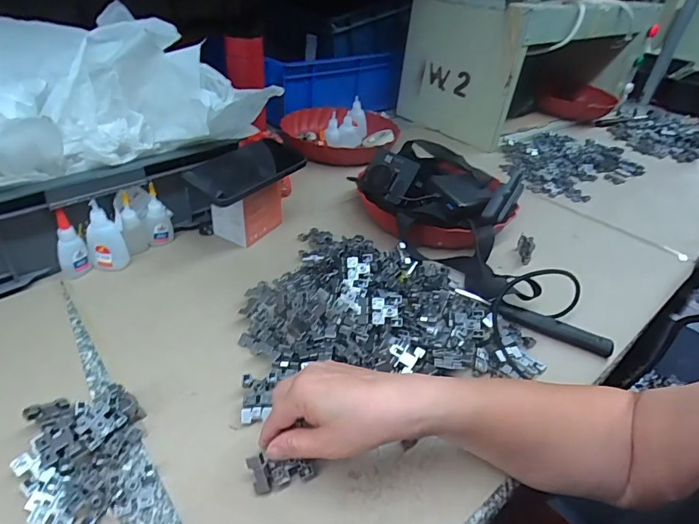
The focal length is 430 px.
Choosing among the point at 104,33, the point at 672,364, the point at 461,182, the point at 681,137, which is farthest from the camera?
the point at 681,137

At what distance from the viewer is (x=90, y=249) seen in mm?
520

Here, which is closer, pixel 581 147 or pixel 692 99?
pixel 581 147

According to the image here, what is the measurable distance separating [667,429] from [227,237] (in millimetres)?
522

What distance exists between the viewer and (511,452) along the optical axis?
1.077 ft

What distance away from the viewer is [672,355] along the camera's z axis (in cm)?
80.8

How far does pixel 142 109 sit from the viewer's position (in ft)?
1.724

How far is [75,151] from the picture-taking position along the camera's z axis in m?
0.490

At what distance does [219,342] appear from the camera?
0.453m

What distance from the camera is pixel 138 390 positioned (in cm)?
39.7

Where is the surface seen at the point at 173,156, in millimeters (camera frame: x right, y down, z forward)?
(-232, -138, 550)

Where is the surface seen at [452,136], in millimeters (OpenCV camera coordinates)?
(250, -308, 1064)

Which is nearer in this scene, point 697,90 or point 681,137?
point 681,137

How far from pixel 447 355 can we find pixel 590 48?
3.286 ft

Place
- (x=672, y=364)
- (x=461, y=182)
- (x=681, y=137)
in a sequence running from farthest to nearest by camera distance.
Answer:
1. (x=681, y=137)
2. (x=672, y=364)
3. (x=461, y=182)

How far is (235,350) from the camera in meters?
0.449

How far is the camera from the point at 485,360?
452 millimetres

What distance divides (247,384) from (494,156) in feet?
2.585

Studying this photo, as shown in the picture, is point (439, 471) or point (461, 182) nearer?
point (439, 471)

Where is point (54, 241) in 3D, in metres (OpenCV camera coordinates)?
(-0.354, -0.025, 0.496)

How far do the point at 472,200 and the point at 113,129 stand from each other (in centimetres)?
49.7

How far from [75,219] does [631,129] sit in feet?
4.311

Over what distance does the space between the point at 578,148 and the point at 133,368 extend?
3.282 feet
